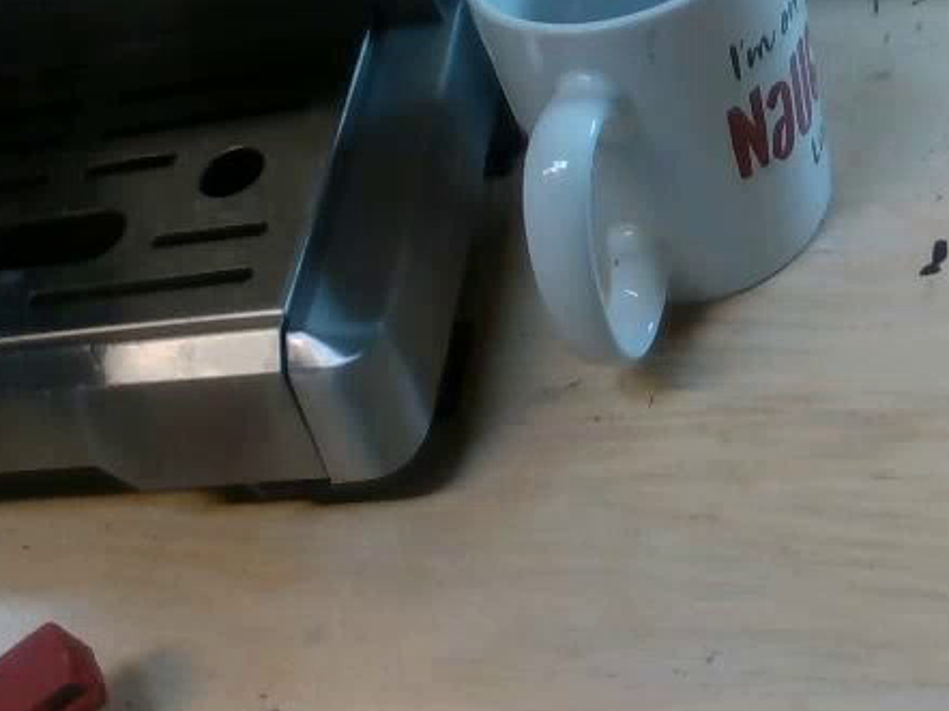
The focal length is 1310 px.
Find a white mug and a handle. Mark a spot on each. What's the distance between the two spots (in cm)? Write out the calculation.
White mug: pixel (660, 80), depth: about 30.0 cm
Handle: pixel (602, 288), depth: about 31.4 cm
Difference in the image plane: about 4.7 cm
Depth difference = 31.4 - 30.0 = 1.4 cm
Straight-line distance = sqrt(difference in the image plane^2 + depth difference^2) = sqrt(4.7^2 + 1.4^2) = 4.9 cm
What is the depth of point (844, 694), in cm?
29.2
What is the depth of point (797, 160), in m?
0.340
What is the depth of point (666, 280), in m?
0.349
